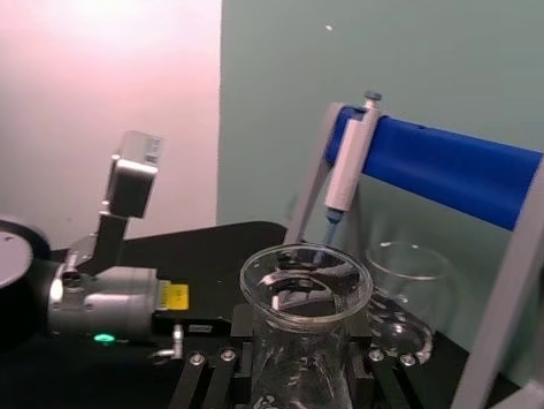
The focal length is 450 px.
(1) Which one's nearer, point 91,255 or the flask located at 303,338?
Solution: the flask located at 303,338
(2) I want to know how far the flask located at 303,338 is from point 358,350.
Solution: approx. 1.9 centimetres
(3) how far away is point 327,332 from the camera in this shot
Solution: approx. 14.2 centimetres
(4) How far is point 236,143 from me, looking through this camera?
Solution: approx. 101.4 centimetres
